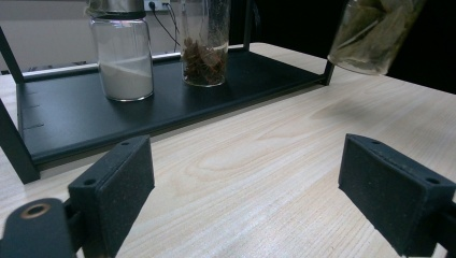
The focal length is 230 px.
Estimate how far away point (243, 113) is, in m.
0.279
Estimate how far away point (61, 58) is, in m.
1.318
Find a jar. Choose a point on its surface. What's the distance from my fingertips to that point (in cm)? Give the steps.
Where the fingertips would meet: at (249, 142), depth ~ 11.2 cm
Jar: at (119, 27), depth ~ 22.6 cm
Forward = object depth - fingertip depth = 22.6 - 11.2 = 11.4 cm
Right of the fingertips ~ -11.5 cm
Down from the fingertips ~ -10.6 cm
Distance = sqrt(forward**2 + right**2 + down**2) = sqrt(11.4**2 + (-11.5)**2 + (-10.6)**2) = 19.4 cm
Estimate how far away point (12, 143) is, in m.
0.153
